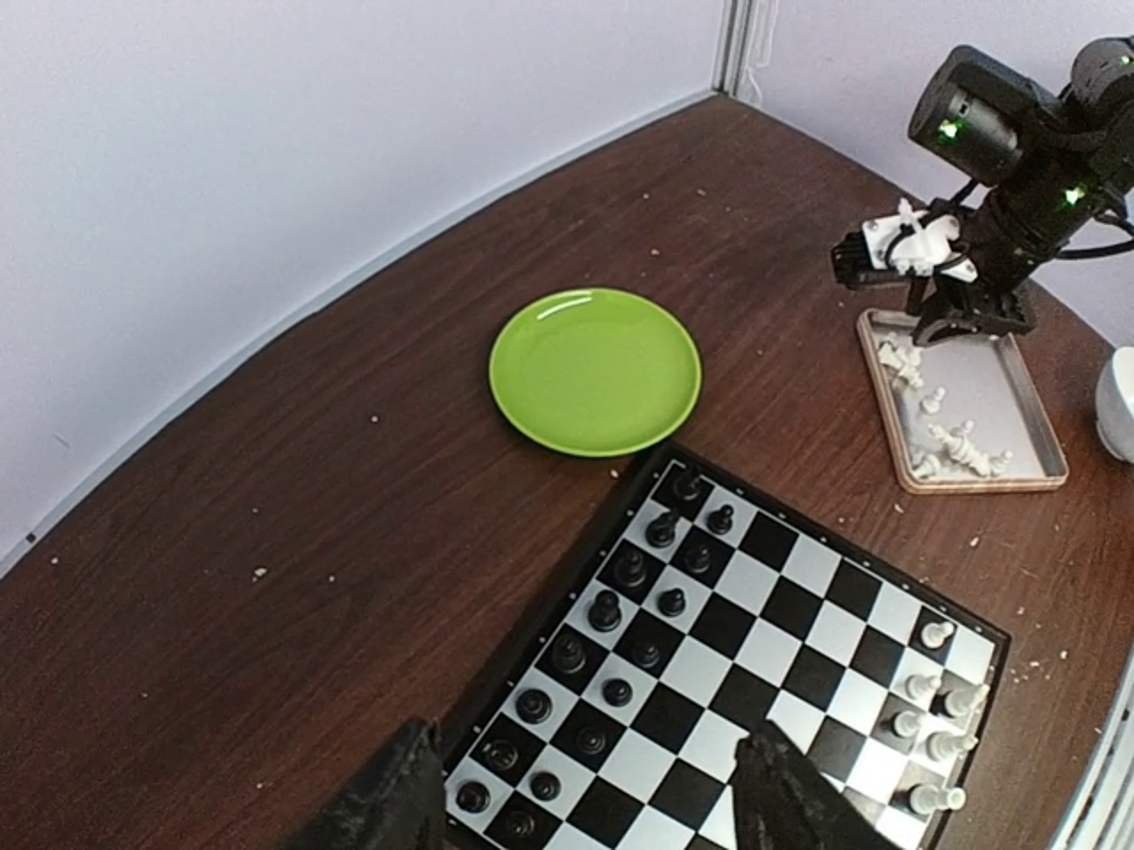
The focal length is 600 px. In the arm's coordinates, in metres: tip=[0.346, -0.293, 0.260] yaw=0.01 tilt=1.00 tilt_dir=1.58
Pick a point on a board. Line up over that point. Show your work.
Board: at (792, 633)
Going straight down, the gripper lands at: (589, 776)
Error right in the picture: about 0.121 m
Error up in the picture: about 0.078 m
Picture right, in the arm's axes = (cos(yaw), sin(yaw)) = (cos(0.01), sin(0.01)) = (1.000, 0.010)
Picture up, in the arm's axes = (-sin(yaw), cos(yaw)) = (-0.010, 1.000)
Move = error right * picture right + error up * picture up = 0.121 * (1.000, 0.010) + 0.078 * (-0.010, 1.000) = (0.120, 0.079) m
Target = tip + move = (0.346, -0.293) + (0.120, 0.079) = (0.466, -0.214) m
Length of the move = sqrt(0.120^2 + 0.079^2) = 0.144 m
Lined up before the move (within 0.02 m)? 0.144 >= 0.02, so no
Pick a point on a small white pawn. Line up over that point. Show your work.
Small white pawn: at (927, 797)
Going straight down, the gripper lands at: (589, 776)
Error right in the picture: about 0.194 m
Error up in the picture: about -0.033 m
Picture right, in the arm's axes = (cos(yaw), sin(yaw)) = (cos(0.01), sin(0.01)) = (1.000, 0.010)
Picture up, in the arm's axes = (-sin(yaw), cos(yaw)) = (-0.010, 1.000)
Move = error right * picture right + error up * picture up = 0.194 * (1.000, 0.010) + (-0.033) * (-0.010, 1.000) = (0.194, -0.031) m
Target = tip + move = (0.346, -0.293) + (0.194, -0.031) = (0.540, -0.324) m
Length of the move = sqrt(0.194^2 + (-0.031)^2) = 0.196 m
Lined up before the move (within 0.02 m)? 0.196 >= 0.02, so no
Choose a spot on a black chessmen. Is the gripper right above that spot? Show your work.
Black chessmen: at (663, 530)
Going straight down, the gripper lands at: (589, 776)
Error right in the picture: about 0.043 m
Error up in the picture: about 0.138 m
Picture right, in the arm's axes = (cos(yaw), sin(yaw)) = (cos(0.01), sin(0.01)) = (1.000, 0.010)
Picture up, in the arm's axes = (-sin(yaw), cos(yaw)) = (-0.010, 1.000)
Move = error right * picture right + error up * picture up = 0.043 * (1.000, 0.010) + 0.138 * (-0.010, 1.000) = (0.042, 0.138) m
Target = tip + move = (0.346, -0.293) + (0.042, 0.138) = (0.388, -0.155) m
Length of the move = sqrt(0.042^2 + 0.138^2) = 0.144 m
Lined up (within 0.02 m)? 0.144 >= 0.02, so no
